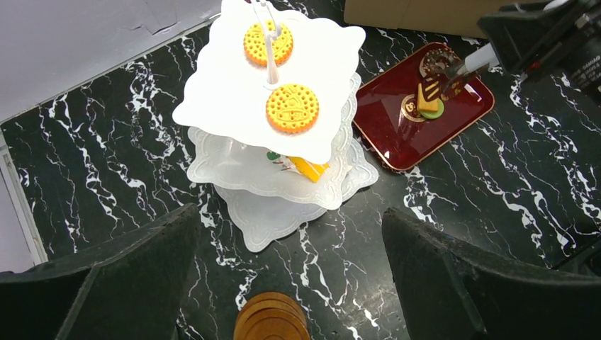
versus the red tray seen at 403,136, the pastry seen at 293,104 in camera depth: closer
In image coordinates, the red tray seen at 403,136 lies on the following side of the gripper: right.
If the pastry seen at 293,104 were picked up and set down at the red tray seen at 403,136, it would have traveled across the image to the right.
